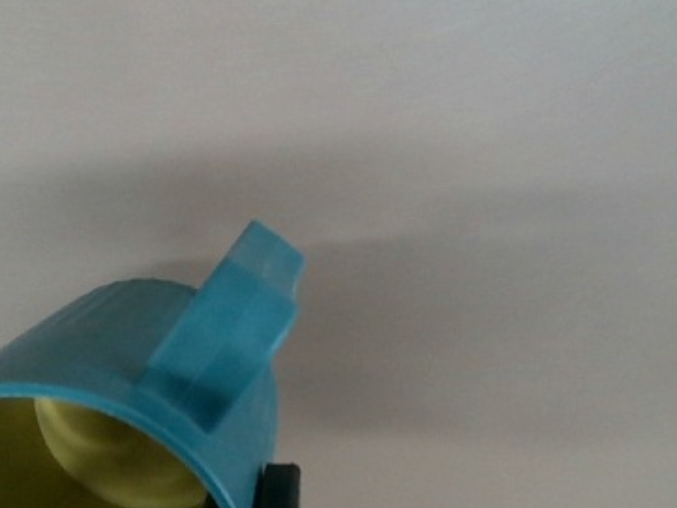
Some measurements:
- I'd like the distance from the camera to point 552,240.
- The range from the camera to point 552,240 is 262 mm.
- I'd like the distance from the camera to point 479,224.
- The range from the camera to point 479,224 is 263 mm.
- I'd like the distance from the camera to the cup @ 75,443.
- The range from the camera to the cup @ 75,443 is 206 mm.
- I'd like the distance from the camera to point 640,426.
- The range from the camera to point 640,426 is 278 mm.
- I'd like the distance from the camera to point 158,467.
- The range from the camera to point 158,467 is 208 mm.
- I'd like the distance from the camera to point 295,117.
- The range from the camera to point 295,117 is 257 mm.
